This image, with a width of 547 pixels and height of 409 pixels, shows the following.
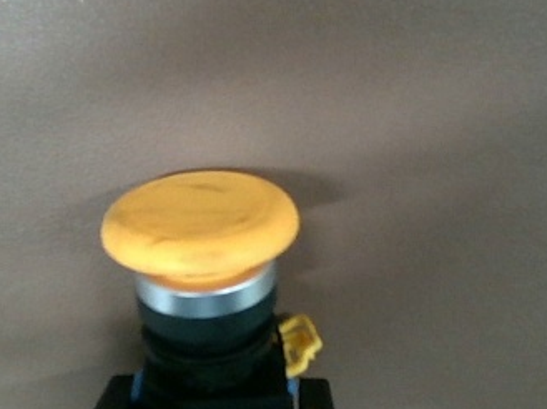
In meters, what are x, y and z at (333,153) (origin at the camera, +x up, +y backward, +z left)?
(0.011, -0.143, -0.013)

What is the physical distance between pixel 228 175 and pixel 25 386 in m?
0.078

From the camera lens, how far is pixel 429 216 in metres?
0.150

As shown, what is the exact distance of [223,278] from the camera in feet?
0.398

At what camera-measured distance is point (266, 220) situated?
12.4 cm

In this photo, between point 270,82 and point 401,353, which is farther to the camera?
point 401,353

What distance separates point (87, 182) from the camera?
0.143 m

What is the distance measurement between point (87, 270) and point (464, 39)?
0.099m

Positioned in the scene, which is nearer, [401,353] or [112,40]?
[112,40]

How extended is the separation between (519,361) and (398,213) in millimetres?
54

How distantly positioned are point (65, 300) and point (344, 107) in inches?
3.15

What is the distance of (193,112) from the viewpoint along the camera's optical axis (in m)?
0.138

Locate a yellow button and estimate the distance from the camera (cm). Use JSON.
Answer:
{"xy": [205, 296], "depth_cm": 12.1}

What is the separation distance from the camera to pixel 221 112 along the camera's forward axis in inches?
5.45

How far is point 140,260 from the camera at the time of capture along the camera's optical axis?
0.388ft

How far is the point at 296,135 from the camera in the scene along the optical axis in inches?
5.56

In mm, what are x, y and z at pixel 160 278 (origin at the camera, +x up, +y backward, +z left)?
(-14, -121, 21)
